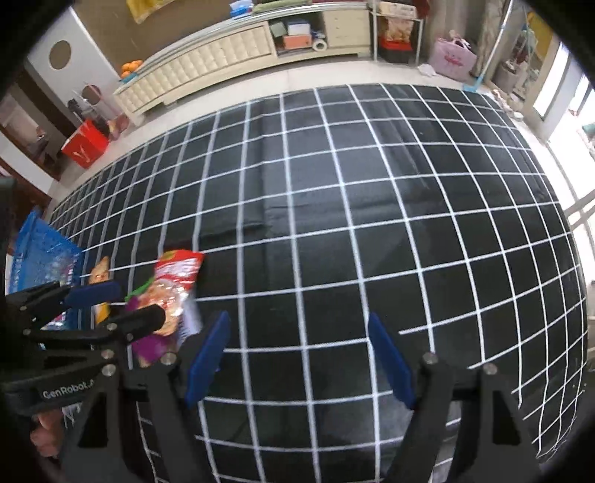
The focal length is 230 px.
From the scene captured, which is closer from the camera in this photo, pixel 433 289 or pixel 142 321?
pixel 142 321

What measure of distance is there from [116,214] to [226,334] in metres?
0.33

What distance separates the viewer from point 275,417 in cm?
15.5

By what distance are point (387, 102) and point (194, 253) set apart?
1.027 ft

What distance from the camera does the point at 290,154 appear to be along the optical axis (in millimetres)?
240

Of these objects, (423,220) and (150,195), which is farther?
(150,195)

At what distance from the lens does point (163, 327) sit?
164 mm

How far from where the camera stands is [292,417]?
0.502 ft

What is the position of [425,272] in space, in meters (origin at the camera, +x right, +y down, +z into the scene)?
(0.109, 0.017, 0.174)

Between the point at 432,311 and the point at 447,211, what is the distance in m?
0.10

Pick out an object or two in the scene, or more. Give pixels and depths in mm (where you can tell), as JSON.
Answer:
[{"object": "long cream cabinet", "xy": [208, 71], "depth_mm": 1006}, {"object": "red bag", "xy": [84, 149]}]

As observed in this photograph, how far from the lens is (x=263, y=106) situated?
28.5 centimetres

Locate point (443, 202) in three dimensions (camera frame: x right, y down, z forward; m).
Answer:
(0.145, -0.050, 0.190)

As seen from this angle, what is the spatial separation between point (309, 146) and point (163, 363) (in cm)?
24.6

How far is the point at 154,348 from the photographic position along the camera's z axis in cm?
16.6

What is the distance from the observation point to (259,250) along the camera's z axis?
20.7 centimetres

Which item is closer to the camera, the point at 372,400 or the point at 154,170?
the point at 372,400

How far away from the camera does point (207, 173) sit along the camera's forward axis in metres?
0.26
